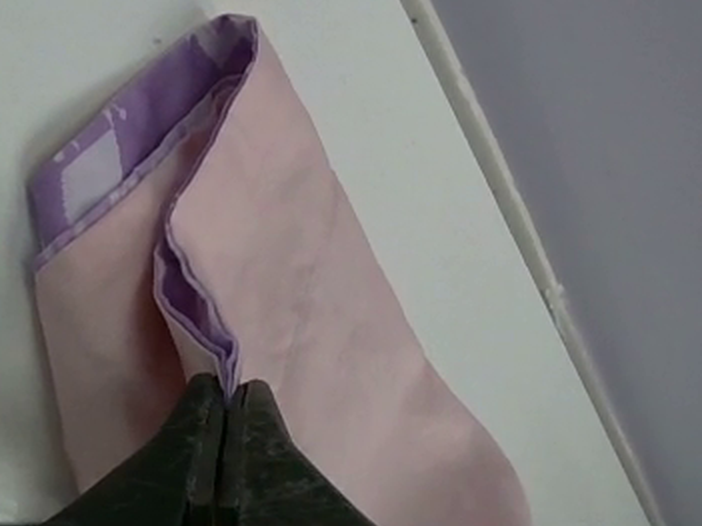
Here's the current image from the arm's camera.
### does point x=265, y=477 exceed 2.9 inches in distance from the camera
yes

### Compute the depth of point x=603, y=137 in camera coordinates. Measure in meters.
0.387 meters

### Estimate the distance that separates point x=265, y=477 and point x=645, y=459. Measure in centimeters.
63.5 centimeters

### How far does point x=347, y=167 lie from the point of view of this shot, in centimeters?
25.6 centimeters

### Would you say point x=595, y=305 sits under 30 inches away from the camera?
yes

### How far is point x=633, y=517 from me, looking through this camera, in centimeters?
62.6 centimeters

